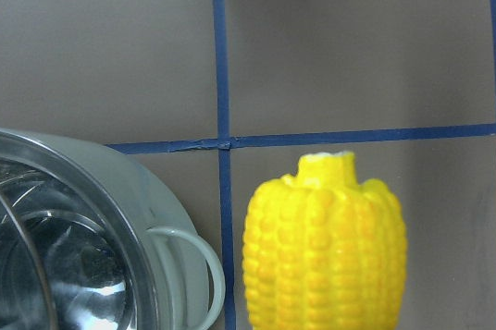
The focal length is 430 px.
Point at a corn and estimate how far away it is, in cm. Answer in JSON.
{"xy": [326, 245], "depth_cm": 12.4}
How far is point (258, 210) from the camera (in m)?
0.136
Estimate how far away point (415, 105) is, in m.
0.368
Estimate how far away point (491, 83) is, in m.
0.365
